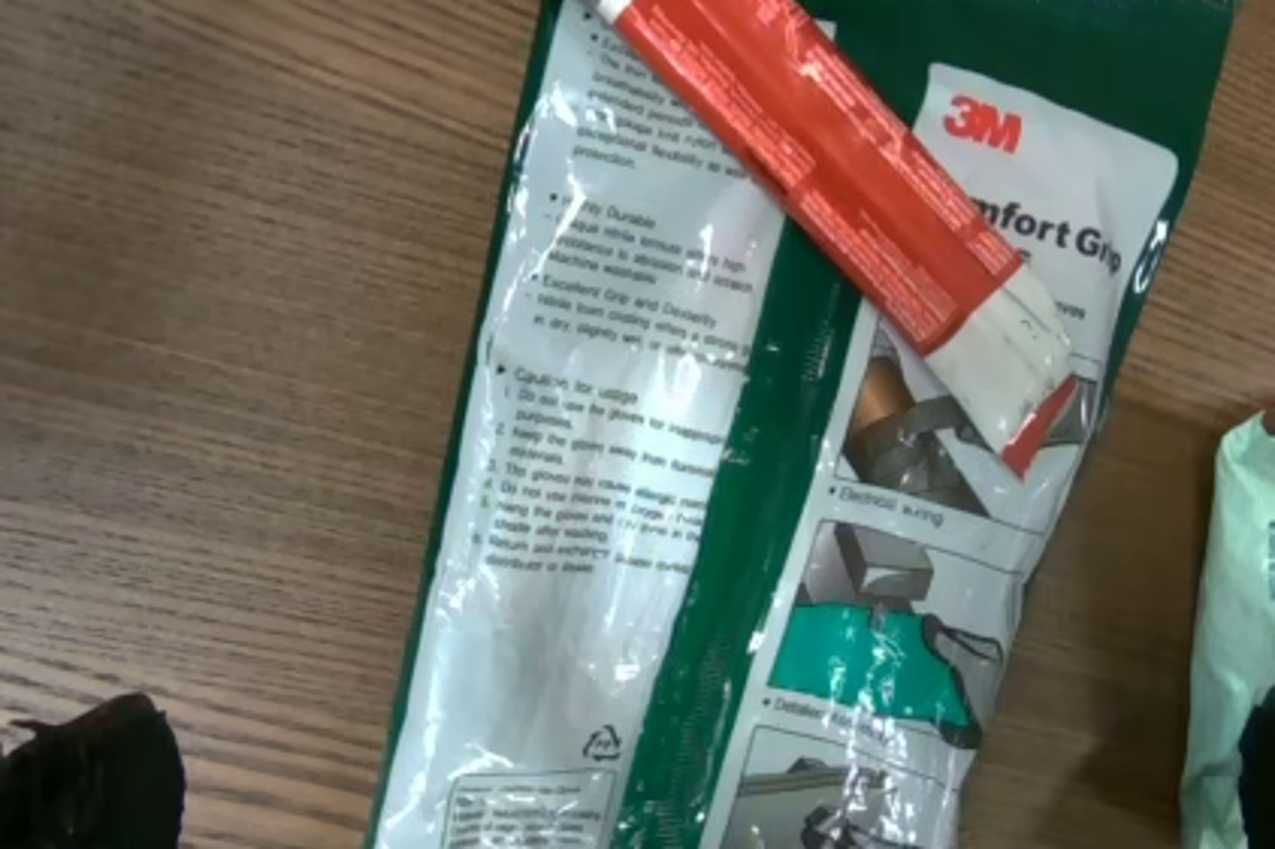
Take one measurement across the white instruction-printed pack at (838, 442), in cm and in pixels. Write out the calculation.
True size ≈ 12.3 cm
Edges: (471, 358), (1063, 494)
Size in the image = sqrt((1063 - 471)^2 + (494 - 358)^2) = 607 px
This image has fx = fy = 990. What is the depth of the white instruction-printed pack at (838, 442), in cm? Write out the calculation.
Distance from the camera = focal length * true size / size in the image = 990 * 12.3 / 607 = 20.1 cm
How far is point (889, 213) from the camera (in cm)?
18.0
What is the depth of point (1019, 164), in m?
0.20
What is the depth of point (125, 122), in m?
0.18
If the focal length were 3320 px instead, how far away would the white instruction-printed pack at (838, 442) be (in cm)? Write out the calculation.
Distance from the camera = focal length * true size / size in the image = 3320 * 12.3 / 607 = 67.3 cm
